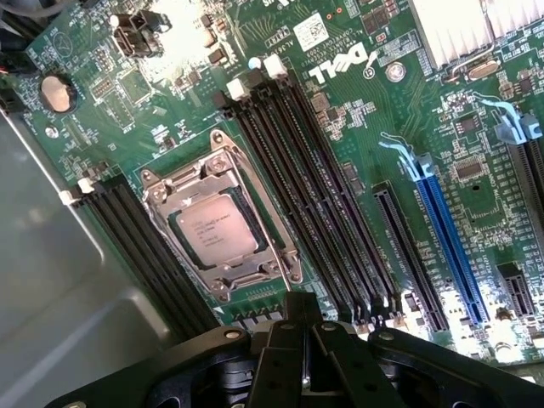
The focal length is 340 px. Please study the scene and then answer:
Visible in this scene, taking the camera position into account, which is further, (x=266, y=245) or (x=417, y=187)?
(x=266, y=245)

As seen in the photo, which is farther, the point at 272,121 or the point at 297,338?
the point at 272,121

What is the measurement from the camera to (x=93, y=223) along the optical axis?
23.2 cm

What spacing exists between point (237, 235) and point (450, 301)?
124mm

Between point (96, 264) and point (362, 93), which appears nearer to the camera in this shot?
point (362, 93)

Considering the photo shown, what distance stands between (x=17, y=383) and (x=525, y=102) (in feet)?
0.893

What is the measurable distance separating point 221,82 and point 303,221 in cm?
8.4

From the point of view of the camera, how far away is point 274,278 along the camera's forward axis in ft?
0.668

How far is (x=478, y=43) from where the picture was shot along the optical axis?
0.414 ft

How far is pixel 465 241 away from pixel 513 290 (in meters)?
0.031

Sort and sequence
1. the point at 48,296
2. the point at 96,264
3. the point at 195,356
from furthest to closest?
1. the point at 96,264
2. the point at 48,296
3. the point at 195,356

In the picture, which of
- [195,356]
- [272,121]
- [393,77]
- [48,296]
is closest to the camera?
[195,356]

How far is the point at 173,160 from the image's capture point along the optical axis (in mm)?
195

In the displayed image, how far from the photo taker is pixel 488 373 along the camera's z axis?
0.265 ft

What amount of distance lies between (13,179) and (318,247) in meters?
0.186

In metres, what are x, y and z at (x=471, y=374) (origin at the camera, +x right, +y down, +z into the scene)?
(0.049, 0.041, 0.081)

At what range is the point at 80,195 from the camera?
0.201 m

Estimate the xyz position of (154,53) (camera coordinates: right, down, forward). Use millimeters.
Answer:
(-61, -80, 172)

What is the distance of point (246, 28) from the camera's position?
0.155m

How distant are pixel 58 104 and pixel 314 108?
15.1cm

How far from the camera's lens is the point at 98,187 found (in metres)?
0.194

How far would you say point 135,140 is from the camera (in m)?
0.197

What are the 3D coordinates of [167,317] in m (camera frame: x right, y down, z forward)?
(-0.077, 0.081, 0.246)
